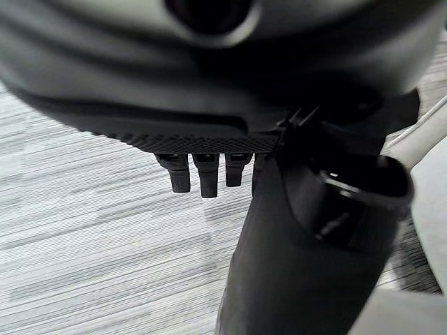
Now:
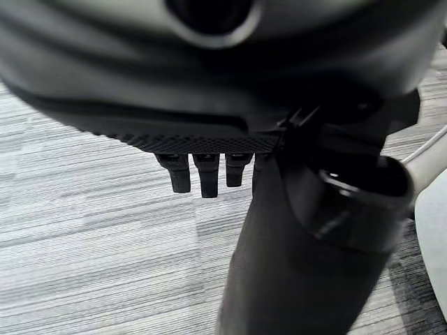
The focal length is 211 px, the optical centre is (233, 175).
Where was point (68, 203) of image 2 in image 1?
[79, 199]
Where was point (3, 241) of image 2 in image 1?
[21, 240]
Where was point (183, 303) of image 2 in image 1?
[199, 282]
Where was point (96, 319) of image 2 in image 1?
[120, 303]
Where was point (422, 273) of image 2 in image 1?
[416, 241]
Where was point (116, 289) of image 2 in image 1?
[136, 274]
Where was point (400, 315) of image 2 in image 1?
[397, 279]
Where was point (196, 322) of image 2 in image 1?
[213, 297]
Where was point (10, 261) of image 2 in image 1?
[31, 257]
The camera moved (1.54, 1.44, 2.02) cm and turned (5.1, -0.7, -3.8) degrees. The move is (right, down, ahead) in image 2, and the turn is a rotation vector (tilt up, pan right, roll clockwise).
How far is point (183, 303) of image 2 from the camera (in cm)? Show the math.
Same point in image 1: (199, 282)
Lens distortion: small
Without the rotation = (199, 282) rotated by (-5.1, 0.7, 3.8) degrees = (192, 304)
Shift in x = 192 − 183 = 9 px, too small to triangulate
Estimated depth ≈ 46.5 cm
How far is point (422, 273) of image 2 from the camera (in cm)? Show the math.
Same point in image 1: (416, 241)
Lens distortion: small
Without the rotation = (416, 241) rotated by (-5.1, 0.7, 3.8) degrees = (422, 276)
Shift in y = 276 − 273 = 3 px, too small to triangulate
Estimated depth ≈ 47.0 cm
